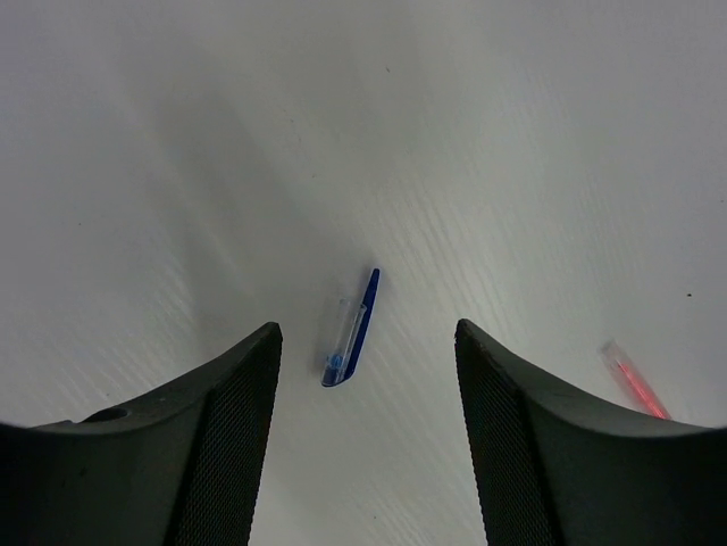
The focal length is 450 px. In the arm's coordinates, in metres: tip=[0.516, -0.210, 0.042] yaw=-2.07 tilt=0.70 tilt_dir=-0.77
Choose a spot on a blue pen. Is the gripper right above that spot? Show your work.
Blue pen: at (354, 319)
Going straight down, the gripper lands at: (350, 307)
Error right in the image ≈ 0.002 m
Error up in the image ≈ -0.005 m
Image right, in the arm's axes = (cos(yaw), sin(yaw)) = (cos(-2.07), sin(-2.07)) = (-0.479, -0.878)
Image up, in the arm's axes = (-sin(yaw), cos(yaw)) = (0.878, -0.479)
Move = error right · image right + error up · image up = 0.002 · (-0.479, -0.878) + (-0.005) · (0.878, -0.479) = (-0.005, 0.001) m
Goal = tip + move = (0.516, -0.210) + (-0.005, 0.001) = (0.511, -0.209) m
Length of the move = √((-0.005)² + 0.001²) = 0.005 m
Lined up (within 0.02 m)? 0.005 < 0.02, so yes
